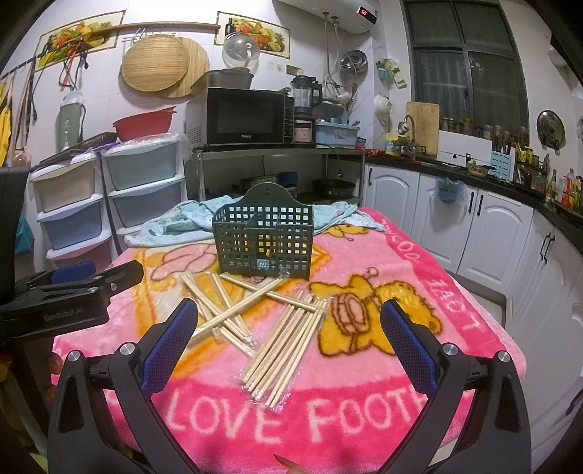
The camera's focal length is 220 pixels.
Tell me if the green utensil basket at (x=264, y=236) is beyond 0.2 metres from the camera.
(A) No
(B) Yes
B
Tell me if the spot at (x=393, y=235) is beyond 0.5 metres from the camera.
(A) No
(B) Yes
B
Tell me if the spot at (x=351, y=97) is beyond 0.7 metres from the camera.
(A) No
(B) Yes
B
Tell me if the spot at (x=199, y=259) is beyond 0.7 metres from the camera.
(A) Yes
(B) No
B
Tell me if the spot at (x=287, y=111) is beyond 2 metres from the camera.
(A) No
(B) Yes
A
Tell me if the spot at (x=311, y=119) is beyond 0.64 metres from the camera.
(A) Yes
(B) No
A
